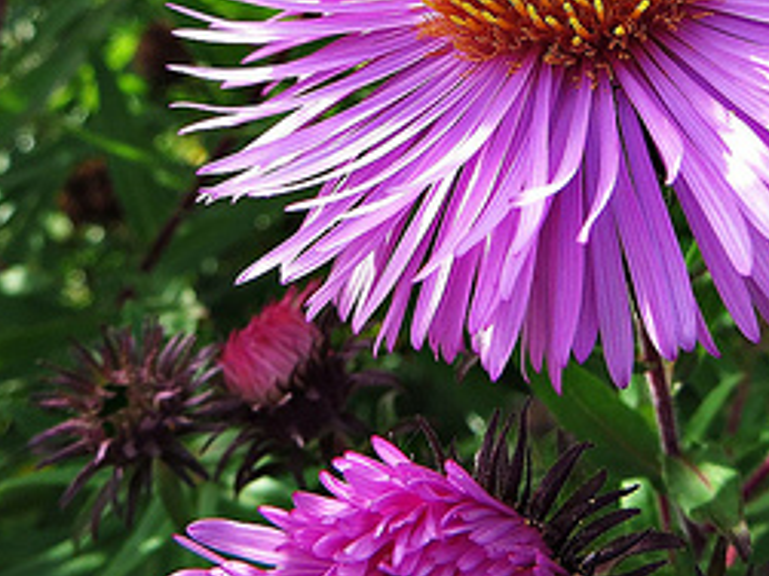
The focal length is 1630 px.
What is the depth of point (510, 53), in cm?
9.5
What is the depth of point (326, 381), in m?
0.094
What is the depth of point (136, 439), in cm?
9.4
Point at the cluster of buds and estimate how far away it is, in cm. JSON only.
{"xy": [200, 405], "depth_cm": 9.6}
